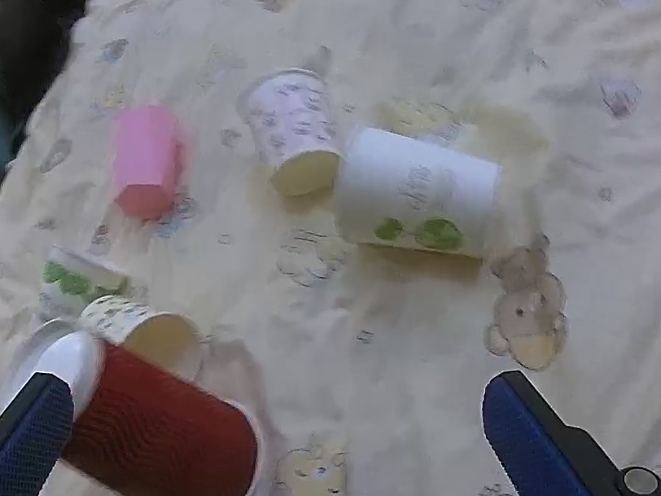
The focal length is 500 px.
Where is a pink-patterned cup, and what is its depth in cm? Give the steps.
Position in the image: (145, 168)
Edge pixels: (114, 162), (181, 162)
Apparent size = 181 - 114 = 67 px
True size ≈ 6.2 cm
Distance from the camera = focal length · true size / apparent size = 500 · 6.2 / 67 = 46.3 cm
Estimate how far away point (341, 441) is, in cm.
25.1
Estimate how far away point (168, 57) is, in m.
0.601
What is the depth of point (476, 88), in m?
0.321
